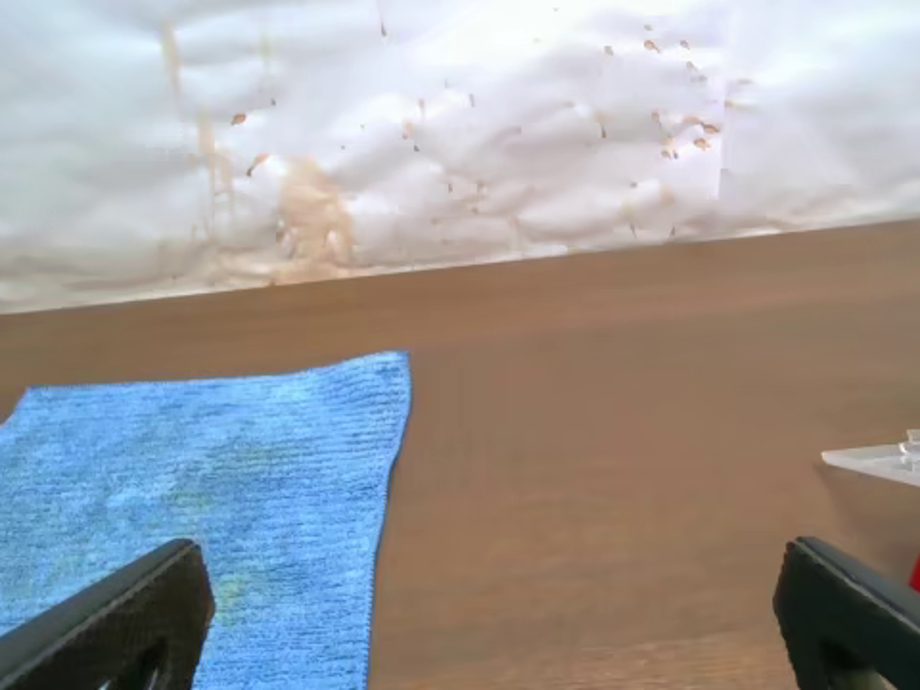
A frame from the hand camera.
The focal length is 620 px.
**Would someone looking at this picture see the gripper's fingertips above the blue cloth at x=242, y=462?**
No.

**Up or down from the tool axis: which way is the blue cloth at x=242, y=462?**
Down.

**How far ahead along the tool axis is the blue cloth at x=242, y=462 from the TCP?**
8.8 inches.

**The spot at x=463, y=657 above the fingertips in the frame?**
No.

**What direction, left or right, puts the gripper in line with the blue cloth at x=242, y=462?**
Left.

